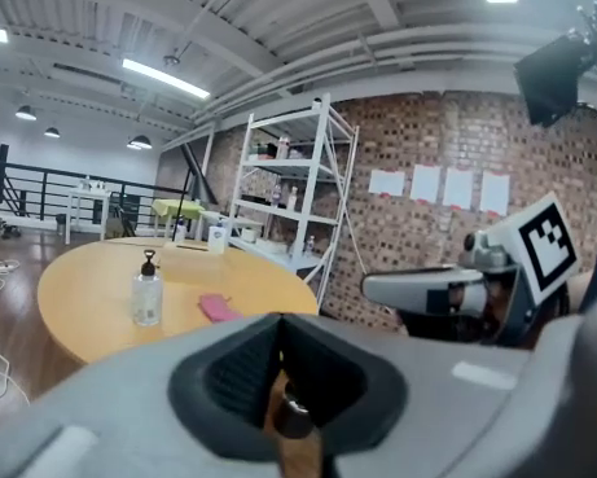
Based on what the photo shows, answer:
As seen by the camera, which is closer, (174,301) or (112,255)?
(174,301)

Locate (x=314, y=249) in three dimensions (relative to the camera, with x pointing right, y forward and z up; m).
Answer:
(0.160, 1.999, -0.106)

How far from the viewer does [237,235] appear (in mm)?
2127

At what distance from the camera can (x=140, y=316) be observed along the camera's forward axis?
32.4 centimetres

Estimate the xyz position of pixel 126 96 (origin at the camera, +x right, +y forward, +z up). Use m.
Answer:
(-3.249, 2.264, 2.696)

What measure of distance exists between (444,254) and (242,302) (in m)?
1.443

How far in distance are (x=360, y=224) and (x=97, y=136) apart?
608.2cm

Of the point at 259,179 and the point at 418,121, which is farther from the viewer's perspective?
the point at 259,179

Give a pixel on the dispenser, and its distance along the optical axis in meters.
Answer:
(148, 293), 0.322 meters

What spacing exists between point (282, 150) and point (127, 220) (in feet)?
5.005

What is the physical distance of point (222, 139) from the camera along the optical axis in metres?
3.312

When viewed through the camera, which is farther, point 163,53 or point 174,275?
point 163,53

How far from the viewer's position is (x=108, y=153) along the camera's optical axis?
10.698ft

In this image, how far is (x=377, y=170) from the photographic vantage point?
5.260 feet

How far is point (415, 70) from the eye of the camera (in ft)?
4.283

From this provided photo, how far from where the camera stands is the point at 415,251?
1432mm

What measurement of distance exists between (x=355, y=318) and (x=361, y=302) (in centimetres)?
16.2

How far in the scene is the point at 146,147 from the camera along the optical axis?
10.928 feet
